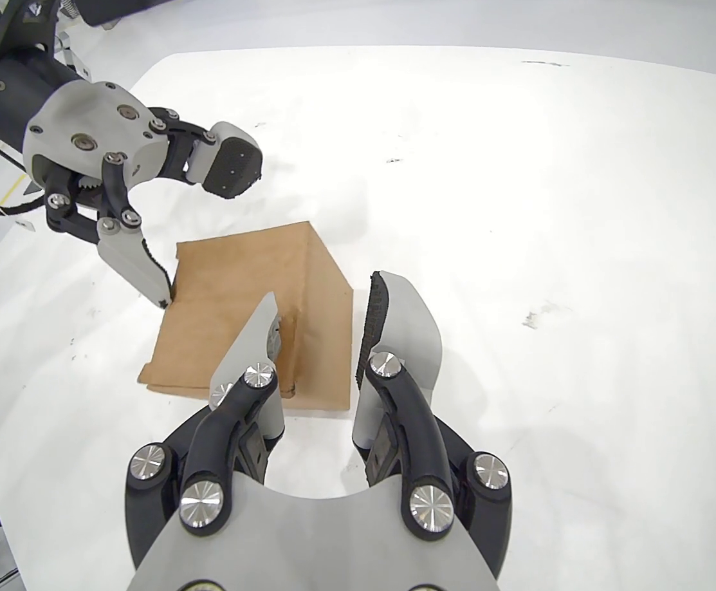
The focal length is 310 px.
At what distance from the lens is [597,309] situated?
0.562 ft

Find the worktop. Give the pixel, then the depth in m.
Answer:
(514, 187), 0.215 m

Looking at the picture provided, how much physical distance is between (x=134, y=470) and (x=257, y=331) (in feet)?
0.161

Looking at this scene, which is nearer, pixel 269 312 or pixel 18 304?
pixel 269 312

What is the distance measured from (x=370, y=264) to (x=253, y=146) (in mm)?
118

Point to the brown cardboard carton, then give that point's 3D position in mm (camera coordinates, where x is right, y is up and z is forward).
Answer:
(237, 296), at (-55, -1, 132)

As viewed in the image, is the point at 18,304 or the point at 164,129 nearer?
the point at 164,129

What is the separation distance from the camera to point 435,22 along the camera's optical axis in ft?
4.441

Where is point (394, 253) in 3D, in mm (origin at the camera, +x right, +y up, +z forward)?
(21, 28, 219)

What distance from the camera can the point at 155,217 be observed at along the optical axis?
314 mm

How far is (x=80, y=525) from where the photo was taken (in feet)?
0.641

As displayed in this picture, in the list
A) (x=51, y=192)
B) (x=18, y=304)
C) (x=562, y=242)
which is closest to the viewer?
(x=51, y=192)

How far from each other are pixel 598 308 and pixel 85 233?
27.2cm

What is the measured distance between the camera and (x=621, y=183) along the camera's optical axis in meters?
0.196

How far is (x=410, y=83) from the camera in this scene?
28.7cm

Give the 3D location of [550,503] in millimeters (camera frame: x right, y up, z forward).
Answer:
(89, -96, 143)

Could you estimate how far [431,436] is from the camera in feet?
0.230

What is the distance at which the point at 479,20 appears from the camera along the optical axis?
1282 mm

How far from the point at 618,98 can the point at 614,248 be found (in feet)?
0.425
